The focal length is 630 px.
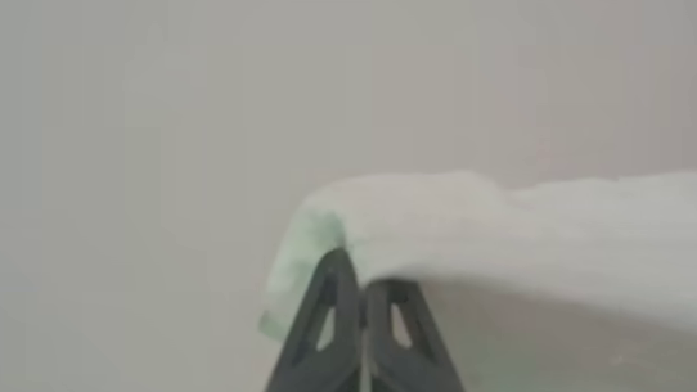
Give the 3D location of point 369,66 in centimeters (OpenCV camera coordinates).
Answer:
(1.3, -7.4, 35.8)

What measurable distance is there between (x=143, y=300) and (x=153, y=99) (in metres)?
0.111

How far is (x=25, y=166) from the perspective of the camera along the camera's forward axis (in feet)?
1.117

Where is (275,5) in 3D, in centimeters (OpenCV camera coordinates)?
(-3.9, -10.5, 34.9)

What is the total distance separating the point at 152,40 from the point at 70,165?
81 millimetres

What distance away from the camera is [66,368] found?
13.80 inches

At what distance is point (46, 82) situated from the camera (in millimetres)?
339

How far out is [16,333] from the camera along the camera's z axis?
34.5 centimetres

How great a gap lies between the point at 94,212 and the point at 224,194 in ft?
0.230

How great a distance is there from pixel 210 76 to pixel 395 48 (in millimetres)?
105

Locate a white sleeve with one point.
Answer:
[653,320]

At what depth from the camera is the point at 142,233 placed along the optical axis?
0.352 metres

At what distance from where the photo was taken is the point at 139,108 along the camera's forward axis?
346mm

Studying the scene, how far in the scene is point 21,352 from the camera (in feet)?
1.135

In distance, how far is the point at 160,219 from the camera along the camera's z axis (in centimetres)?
35.3
